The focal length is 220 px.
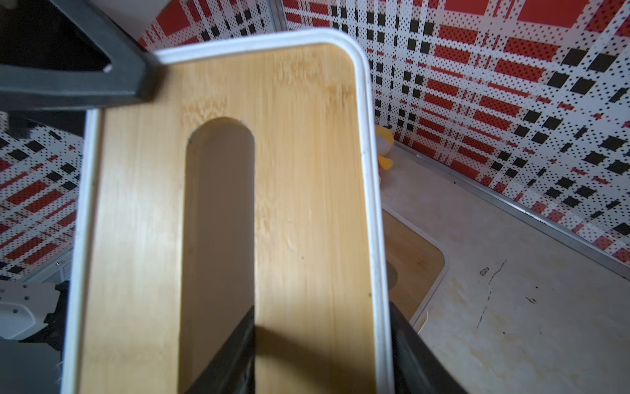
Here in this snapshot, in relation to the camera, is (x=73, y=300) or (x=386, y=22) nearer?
(x=73, y=300)

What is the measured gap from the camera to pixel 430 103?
54.0 cm

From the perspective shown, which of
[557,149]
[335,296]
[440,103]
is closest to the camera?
[335,296]

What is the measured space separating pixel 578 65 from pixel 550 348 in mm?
412

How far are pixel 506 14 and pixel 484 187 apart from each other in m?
0.339

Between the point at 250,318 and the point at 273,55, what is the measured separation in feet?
0.334

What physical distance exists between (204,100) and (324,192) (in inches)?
2.51

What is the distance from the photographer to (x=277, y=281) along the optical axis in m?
0.082

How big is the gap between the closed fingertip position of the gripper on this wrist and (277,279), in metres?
0.029

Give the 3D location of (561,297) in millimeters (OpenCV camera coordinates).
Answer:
(433, 172, 390)

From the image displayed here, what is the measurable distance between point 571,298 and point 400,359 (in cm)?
52.9

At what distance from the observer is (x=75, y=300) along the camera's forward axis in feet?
0.285

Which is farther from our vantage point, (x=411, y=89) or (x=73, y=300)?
(x=411, y=89)

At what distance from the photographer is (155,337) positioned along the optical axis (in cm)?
8.4

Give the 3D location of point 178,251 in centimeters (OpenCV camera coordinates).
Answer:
(-5.5, 2.1, 8.8)

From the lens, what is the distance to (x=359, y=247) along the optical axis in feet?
0.269

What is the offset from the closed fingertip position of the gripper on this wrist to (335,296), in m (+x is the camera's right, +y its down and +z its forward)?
(0.006, -0.016, -0.016)

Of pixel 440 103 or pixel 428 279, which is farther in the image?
pixel 440 103

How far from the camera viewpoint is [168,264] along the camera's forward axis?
0.286 ft

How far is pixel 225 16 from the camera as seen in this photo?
0.610 metres

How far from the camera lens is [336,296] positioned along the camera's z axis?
0.080 m

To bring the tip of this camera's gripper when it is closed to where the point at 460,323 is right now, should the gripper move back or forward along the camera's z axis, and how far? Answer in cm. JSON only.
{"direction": "forward", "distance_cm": 29.5}

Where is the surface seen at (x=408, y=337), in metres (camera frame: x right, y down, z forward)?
(0.031, 0.046, 0.076)

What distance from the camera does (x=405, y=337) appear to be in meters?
0.076

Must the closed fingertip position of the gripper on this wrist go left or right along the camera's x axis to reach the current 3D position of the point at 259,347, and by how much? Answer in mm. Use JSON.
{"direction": "left", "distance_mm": 21}

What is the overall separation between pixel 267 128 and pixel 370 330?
8.2 centimetres

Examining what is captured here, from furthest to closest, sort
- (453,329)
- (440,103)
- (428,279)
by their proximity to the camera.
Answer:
1. (440,103)
2. (453,329)
3. (428,279)
